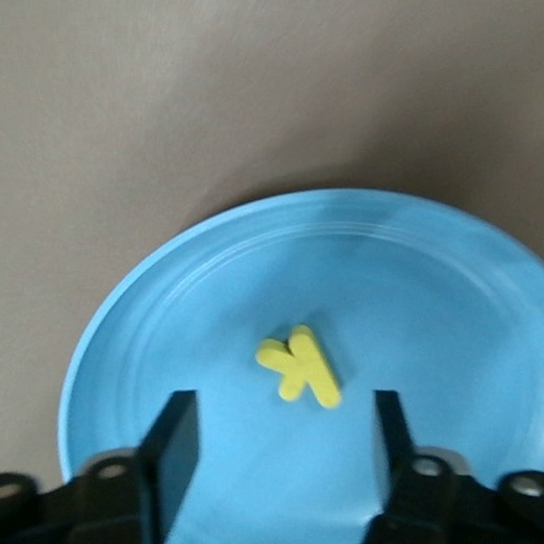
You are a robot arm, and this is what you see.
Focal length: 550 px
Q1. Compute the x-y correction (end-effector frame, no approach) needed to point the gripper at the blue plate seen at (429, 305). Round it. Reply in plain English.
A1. Lining the jaws up with the blue plate seen at (429, 305) requires a translation of 5 cm right and 2 cm up.

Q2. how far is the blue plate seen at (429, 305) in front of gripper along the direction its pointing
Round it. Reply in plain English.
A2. To be level with the blue plate seen at (429, 305), the gripper must still advance 4 cm.

